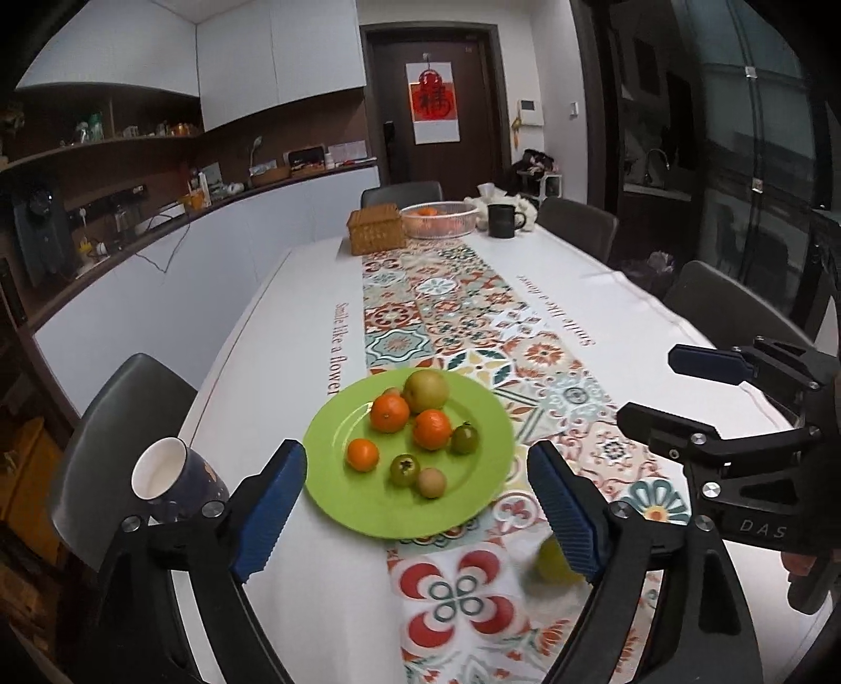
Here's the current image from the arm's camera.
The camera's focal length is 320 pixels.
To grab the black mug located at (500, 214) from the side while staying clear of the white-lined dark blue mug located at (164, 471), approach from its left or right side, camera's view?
Right.

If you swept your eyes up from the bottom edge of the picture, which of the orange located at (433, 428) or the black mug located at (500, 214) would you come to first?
The orange.

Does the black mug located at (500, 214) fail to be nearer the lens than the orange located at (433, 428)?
Yes.

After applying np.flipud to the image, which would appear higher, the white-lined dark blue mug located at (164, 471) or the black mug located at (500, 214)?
The white-lined dark blue mug.

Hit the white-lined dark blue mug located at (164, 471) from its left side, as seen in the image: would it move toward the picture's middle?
Yes.

